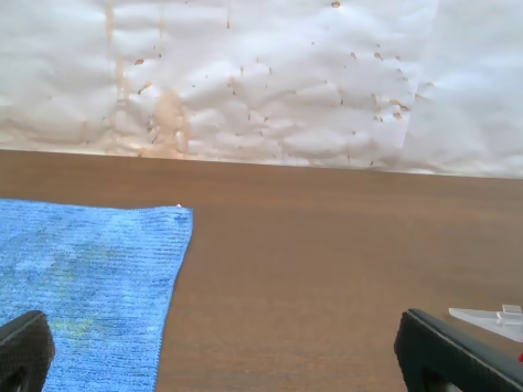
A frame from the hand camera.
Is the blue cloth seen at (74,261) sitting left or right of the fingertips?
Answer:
left
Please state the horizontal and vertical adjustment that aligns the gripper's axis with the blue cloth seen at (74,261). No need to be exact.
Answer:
left: 7 inches, then down: 6 inches
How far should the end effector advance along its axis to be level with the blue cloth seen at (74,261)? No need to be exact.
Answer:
9 inches
